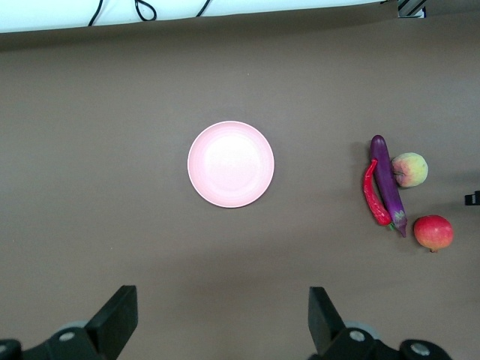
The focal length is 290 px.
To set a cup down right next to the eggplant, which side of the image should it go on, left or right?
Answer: Right.
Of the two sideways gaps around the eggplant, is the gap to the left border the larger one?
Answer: Yes.
